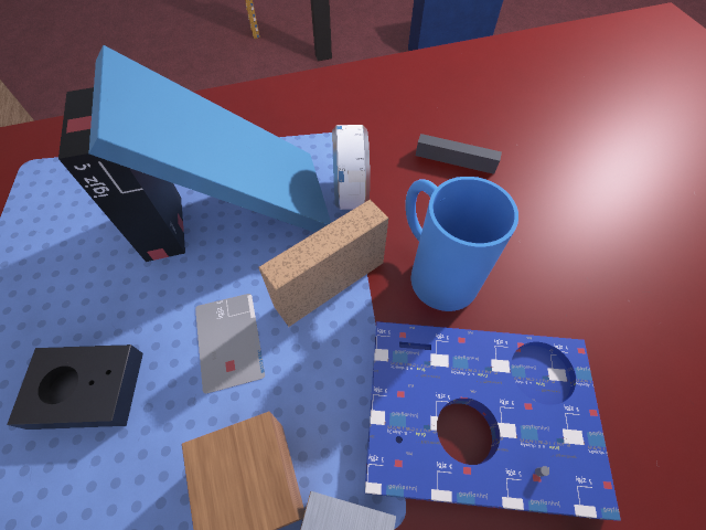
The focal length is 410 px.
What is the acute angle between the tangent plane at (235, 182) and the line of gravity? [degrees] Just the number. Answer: 45
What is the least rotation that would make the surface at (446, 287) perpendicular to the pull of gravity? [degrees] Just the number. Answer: 90
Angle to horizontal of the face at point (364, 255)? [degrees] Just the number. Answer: 90
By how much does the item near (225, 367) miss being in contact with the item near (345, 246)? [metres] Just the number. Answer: 0.02
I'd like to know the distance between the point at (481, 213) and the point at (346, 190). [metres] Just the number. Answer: 0.13
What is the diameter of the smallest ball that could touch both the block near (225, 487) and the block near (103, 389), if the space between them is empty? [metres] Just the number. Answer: 0.08
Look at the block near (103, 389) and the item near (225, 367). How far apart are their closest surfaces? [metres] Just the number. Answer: 0.05
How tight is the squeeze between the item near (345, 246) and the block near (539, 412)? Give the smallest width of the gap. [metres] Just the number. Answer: 0.05
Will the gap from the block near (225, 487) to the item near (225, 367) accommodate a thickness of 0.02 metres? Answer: yes
